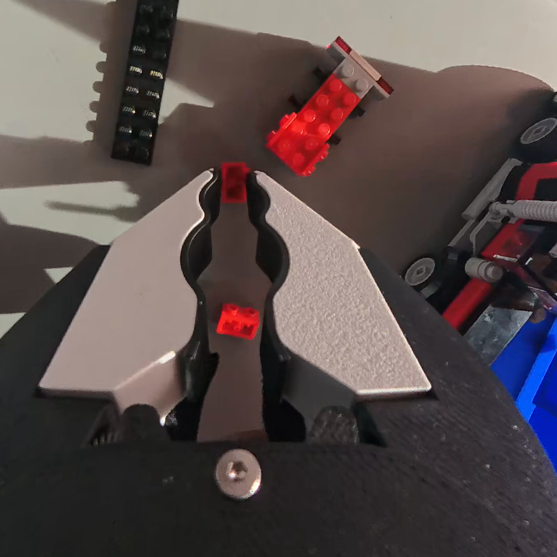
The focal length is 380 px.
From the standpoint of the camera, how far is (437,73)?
0.165 metres

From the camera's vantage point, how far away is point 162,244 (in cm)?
9.4

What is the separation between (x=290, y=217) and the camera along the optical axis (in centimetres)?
10.8

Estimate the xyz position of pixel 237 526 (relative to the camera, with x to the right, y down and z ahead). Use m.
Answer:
(-0.006, 0.029, 0.052)

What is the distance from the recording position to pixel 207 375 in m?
0.172

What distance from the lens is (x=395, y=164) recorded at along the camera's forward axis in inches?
6.70

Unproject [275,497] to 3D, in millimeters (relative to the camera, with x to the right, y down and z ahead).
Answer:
(-1, 27, 54)

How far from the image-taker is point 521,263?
139mm

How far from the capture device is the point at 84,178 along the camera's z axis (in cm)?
14.2

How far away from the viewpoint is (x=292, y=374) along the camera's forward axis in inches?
2.97

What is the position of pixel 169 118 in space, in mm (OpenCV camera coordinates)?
(-46, -67, 144)

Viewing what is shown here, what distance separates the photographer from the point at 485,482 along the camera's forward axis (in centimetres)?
6.3

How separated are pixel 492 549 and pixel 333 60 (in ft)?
0.521
